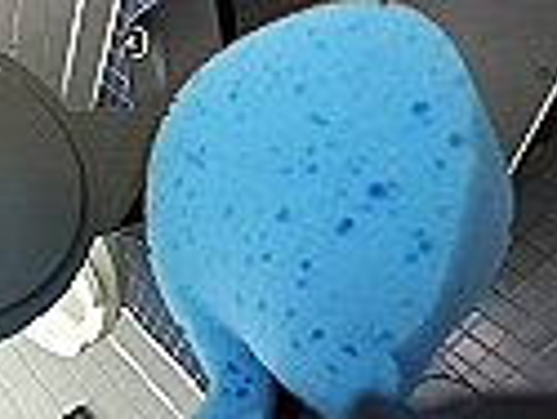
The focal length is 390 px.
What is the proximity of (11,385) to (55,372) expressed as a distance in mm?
120

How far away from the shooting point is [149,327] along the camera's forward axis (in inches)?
47.86

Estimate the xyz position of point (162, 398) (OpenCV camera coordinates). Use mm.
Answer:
(-350, 573, 1145)

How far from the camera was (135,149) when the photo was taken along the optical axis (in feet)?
0.769

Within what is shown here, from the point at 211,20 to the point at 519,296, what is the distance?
2.246 feet

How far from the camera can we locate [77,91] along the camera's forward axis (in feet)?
3.896

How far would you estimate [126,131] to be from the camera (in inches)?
9.12

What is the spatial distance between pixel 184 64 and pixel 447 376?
76.4 centimetres

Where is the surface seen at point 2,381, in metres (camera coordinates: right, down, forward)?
(-0.809, 0.504, 1.069)

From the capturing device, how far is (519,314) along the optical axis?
0.704 meters

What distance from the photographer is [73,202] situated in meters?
0.173

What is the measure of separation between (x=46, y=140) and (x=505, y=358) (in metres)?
0.819

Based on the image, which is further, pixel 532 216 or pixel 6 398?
pixel 6 398

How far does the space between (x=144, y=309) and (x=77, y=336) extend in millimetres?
450

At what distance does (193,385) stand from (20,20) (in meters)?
1.151

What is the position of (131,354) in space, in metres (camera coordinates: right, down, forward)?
(-0.462, 0.455, 1.184)

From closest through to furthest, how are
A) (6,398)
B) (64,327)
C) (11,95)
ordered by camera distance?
1. (11,95)
2. (64,327)
3. (6,398)

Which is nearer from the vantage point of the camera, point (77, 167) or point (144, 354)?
point (77, 167)

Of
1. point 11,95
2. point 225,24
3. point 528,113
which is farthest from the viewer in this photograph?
point 225,24

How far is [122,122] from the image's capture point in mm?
232

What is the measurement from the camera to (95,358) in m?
1.172

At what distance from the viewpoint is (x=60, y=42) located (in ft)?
3.638

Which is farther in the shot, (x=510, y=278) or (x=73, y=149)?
(x=510, y=278)
